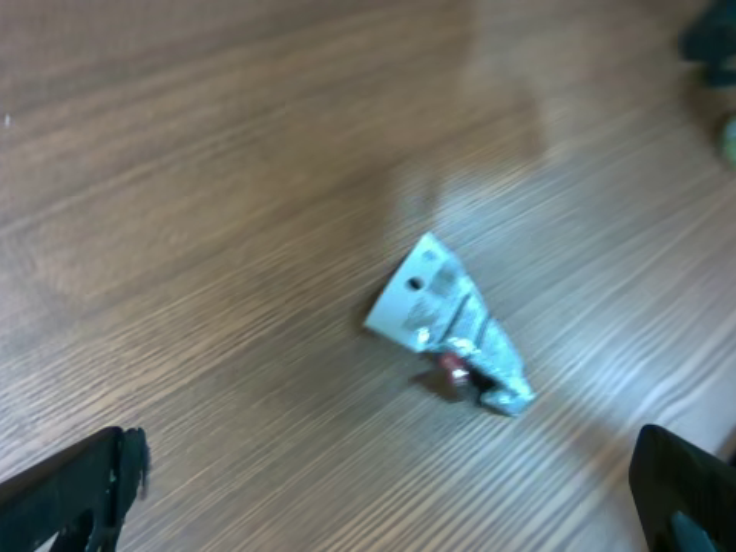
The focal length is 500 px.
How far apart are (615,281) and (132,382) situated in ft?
1.219

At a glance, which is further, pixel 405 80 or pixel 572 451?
pixel 572 451

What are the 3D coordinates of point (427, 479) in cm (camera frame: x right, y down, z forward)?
(3.9, 13.3, 32.4)

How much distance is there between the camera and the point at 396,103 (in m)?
0.334

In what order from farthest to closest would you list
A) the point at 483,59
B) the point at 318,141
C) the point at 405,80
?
the point at 483,59, the point at 405,80, the point at 318,141

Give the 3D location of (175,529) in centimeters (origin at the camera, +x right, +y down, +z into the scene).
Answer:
(-9.9, 13.1, 25.8)

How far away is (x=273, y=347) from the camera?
11.29 inches

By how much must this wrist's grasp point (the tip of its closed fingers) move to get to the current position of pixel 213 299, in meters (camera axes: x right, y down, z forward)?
(-0.086, -0.021, 0.179)

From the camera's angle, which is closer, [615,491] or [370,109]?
[370,109]

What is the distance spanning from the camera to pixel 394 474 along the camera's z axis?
31.4 cm

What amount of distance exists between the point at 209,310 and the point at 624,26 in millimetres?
442

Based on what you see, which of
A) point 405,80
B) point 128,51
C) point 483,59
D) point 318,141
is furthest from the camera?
point 483,59

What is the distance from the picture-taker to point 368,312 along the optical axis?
314mm

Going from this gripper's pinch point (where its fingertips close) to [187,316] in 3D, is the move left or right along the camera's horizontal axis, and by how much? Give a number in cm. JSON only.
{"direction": "left", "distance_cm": 9.8}

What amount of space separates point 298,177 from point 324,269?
57mm

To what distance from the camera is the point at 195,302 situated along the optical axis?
27.0 centimetres

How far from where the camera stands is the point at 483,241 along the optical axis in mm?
358

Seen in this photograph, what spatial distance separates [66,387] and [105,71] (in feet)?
0.526

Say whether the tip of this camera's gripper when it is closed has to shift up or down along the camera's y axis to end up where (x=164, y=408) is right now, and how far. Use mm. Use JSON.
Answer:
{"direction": "down", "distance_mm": 35}

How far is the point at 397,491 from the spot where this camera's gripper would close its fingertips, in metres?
0.243

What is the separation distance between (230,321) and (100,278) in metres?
0.068

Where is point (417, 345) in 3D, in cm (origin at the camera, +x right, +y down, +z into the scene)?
(3.0, 4.2, 29.9)

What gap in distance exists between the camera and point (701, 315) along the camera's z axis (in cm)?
46.8

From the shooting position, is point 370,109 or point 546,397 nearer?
point 370,109

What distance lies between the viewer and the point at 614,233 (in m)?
0.420

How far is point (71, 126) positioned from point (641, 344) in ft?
1.464

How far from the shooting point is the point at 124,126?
0.857ft
